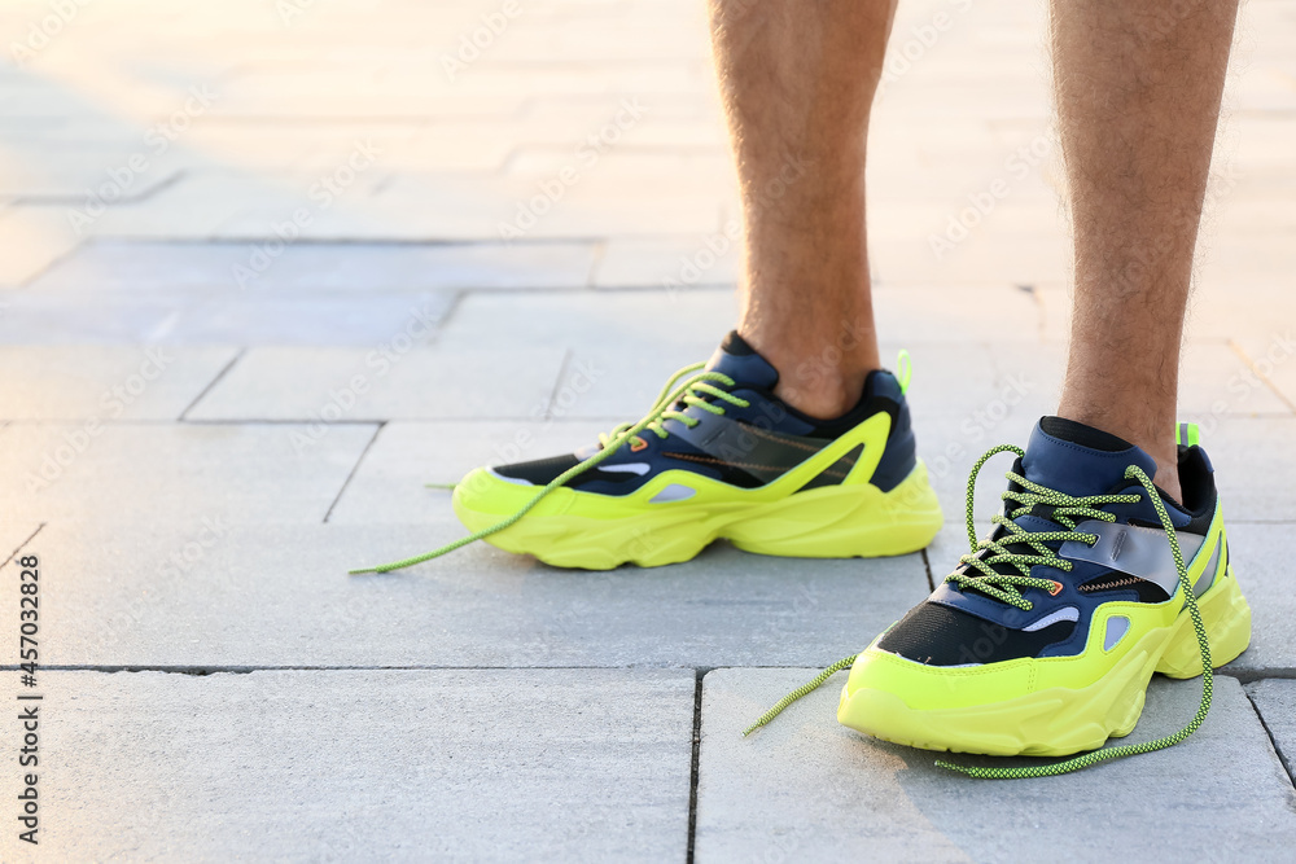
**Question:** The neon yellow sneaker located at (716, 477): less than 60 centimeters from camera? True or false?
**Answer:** false

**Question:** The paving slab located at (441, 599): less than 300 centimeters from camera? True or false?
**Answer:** true

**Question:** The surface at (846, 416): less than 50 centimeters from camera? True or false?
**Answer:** false

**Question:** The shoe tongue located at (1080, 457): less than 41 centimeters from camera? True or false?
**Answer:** false

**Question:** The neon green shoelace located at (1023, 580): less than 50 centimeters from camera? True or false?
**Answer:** false

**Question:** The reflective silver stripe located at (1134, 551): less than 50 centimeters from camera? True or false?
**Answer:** false

